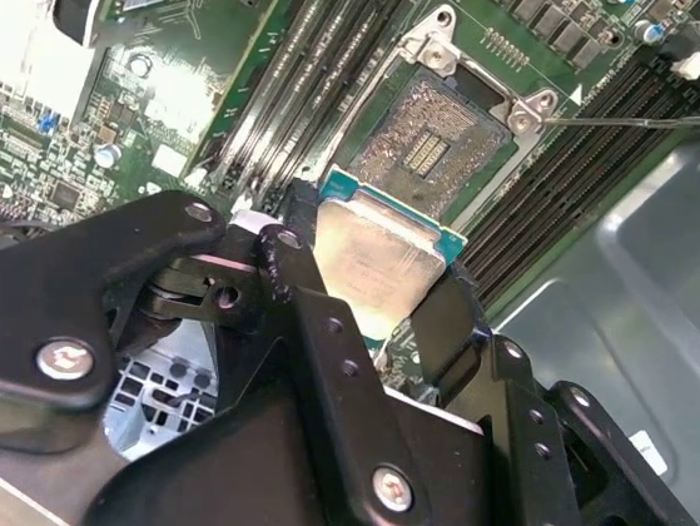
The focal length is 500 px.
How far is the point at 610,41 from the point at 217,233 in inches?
7.17

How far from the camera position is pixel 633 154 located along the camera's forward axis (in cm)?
22.4

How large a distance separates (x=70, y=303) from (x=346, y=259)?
0.09m

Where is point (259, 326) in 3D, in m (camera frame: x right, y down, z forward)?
(-0.018, 0.012, 0.097)

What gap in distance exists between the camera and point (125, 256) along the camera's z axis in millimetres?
81

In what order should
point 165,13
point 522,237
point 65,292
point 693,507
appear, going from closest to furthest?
1. point 65,292
2. point 693,507
3. point 165,13
4. point 522,237

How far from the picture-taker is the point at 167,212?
9.8 cm

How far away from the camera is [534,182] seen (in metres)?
0.23

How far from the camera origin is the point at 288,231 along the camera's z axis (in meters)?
0.11

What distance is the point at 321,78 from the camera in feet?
0.68

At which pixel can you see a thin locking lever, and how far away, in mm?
(611, 122), 212 mm

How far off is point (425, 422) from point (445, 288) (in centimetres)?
6.5

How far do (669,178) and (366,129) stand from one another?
13.8 centimetres

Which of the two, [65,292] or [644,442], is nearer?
[65,292]

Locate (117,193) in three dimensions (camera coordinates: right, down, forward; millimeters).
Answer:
(-112, -34, 237)

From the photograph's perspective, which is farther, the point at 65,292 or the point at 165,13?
the point at 165,13

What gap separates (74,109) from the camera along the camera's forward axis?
20.8cm

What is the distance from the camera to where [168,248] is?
0.09 m

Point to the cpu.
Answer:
[381, 258]
